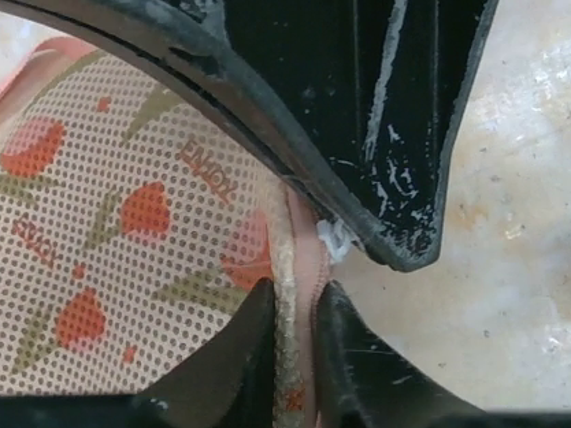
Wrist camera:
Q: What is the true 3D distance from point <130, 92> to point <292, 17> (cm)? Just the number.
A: 10
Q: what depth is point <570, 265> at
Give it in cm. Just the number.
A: 19
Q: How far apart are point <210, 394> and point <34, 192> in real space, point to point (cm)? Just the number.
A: 14
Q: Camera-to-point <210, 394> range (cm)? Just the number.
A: 8
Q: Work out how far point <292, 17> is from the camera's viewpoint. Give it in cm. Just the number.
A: 10
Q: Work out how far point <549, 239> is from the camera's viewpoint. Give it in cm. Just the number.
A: 19
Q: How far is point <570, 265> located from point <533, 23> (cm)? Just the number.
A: 8
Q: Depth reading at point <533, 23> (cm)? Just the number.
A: 20
